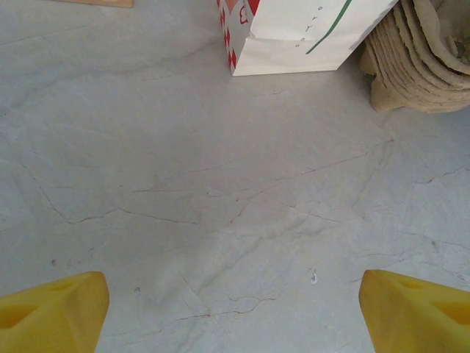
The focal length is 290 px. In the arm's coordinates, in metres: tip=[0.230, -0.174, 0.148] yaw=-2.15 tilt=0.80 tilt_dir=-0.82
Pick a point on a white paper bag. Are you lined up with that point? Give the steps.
White paper bag: pixel (272, 36)
Spot straight below the gripper: (190, 278)
Error right in the image: about 0.049 m
Error up in the image: about 0.175 m
Image right, in the arm's axes = (cos(yaw), sin(yaw)) = (cos(-2.15), sin(-2.15)) = (-0.547, -0.837)
Image up, in the arm's axes = (-sin(yaw), cos(yaw)) = (0.837, -0.547)
Move = error right * image right + error up * image up = 0.049 * (-0.547, -0.837) + 0.175 * (0.837, -0.547) = (0.120, -0.137) m
New position = tip + move = (0.230, -0.174) + (0.120, -0.137) = (0.350, -0.311) m
Distance to move = sqrt(0.120^2 + (-0.137)^2) = 0.182 m
Lined up (within 0.02 m)? 0.182 >= 0.02, so no
